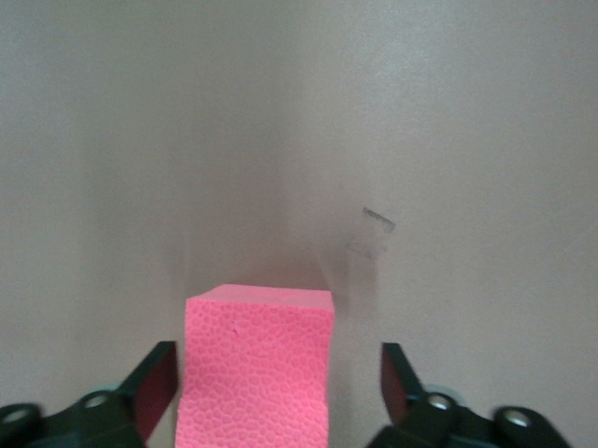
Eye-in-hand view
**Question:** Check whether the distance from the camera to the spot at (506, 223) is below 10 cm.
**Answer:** nope

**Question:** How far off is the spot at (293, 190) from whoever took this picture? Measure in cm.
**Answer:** 20.3 cm

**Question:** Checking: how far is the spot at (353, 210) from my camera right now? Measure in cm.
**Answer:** 20.1 cm

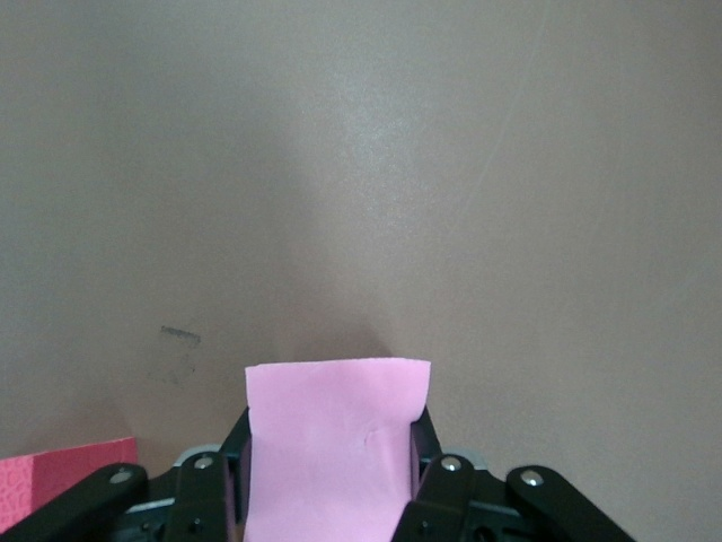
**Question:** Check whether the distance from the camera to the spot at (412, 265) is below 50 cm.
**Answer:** yep

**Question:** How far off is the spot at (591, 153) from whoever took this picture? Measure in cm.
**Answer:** 22.8 cm

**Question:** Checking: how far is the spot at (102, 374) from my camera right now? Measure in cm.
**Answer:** 20.0 cm

